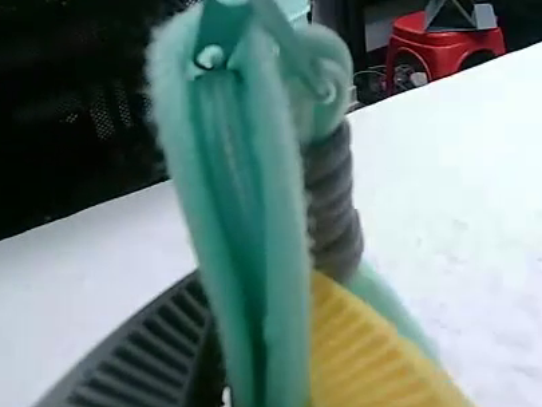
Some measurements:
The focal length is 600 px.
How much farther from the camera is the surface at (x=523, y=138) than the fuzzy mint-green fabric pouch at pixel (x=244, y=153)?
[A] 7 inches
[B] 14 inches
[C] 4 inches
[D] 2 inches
B
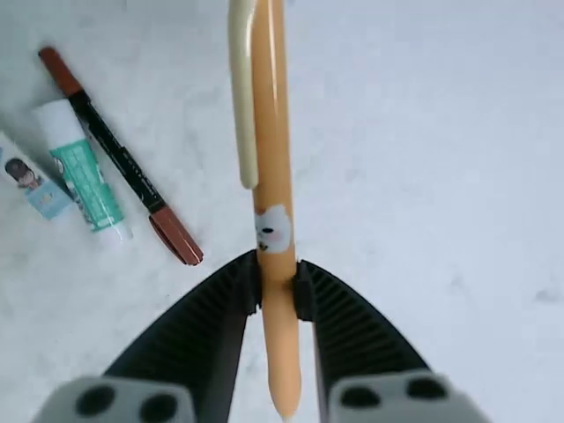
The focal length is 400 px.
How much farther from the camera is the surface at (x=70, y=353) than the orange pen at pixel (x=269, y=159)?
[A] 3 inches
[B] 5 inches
B
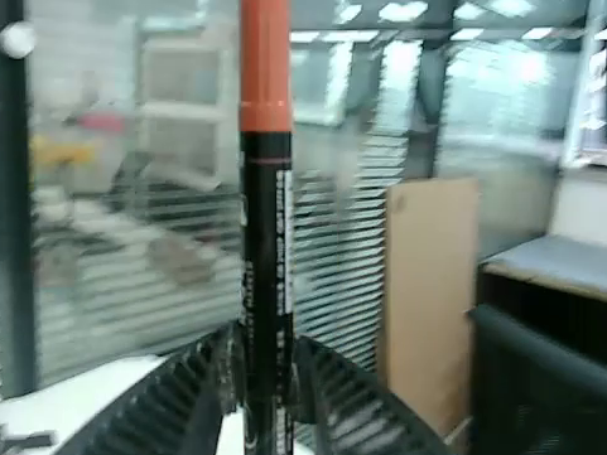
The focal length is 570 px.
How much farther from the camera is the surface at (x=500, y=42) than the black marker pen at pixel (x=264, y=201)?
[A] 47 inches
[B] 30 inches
A
